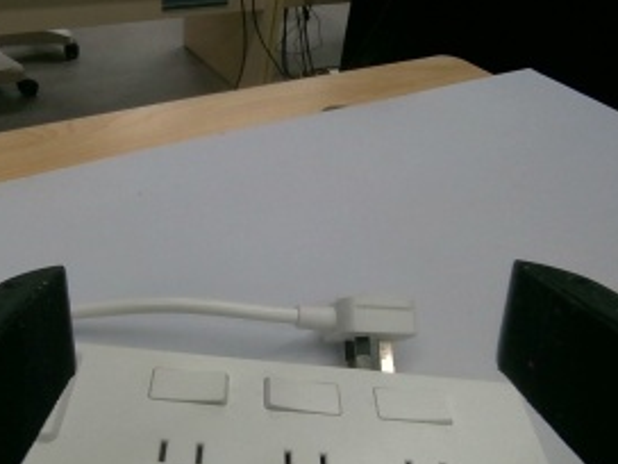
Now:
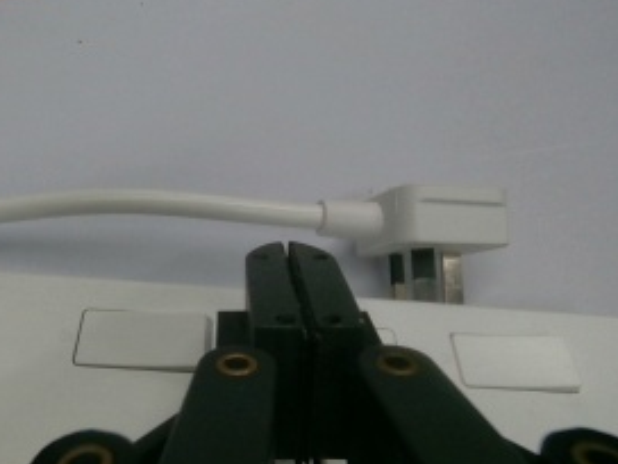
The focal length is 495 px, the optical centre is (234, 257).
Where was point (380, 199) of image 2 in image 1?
[335, 304]
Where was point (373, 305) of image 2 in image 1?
[326, 370]
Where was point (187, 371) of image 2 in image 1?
[212, 403]
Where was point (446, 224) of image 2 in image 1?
[373, 320]
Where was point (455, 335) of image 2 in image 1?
[376, 389]
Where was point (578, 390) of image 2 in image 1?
[452, 423]
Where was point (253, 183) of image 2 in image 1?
[257, 292]
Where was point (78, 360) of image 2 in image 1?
[151, 395]
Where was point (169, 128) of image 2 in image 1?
[202, 254]
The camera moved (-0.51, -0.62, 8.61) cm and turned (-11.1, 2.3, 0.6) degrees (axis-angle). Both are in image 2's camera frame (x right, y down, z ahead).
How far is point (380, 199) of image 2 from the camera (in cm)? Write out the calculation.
Same point in image 1: (335, 304)
Lens distortion: small
Without the rotation = (335, 304) rotated by (11.1, -2.3, -0.6) degrees = (314, 207)
Shift in x = 314 - 380 = -66 px
Pixels from centre = 314 - 234 = 80 px
Depth = (focal length * move right - pixels from centre * move ahead) / shift = (495 * (-0.51) - 80 * 8.61) / (-66) = (-252.45 - 688.8) / (-66) = -941.25 / (-66) = 14.3 cm
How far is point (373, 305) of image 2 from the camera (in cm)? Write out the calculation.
Same point in image 1: (326, 370)
Lens distortion: small
Without the rotation = (326, 370) rotated by (11.1, -2.3, -0.6) degrees = (304, 271)
Shift in x = 304 - 373 = -69 px
Pixels from centre = 304 - 234 = 70 px
Depth = (focal length * move right - pixels from centre * move ahead) / shift = (495 * (-0.51) - 70 * 8.61) / (-69) = (-252.45 - 602.7) / (-69) = -855.15 / (-69) = 12.4 cm
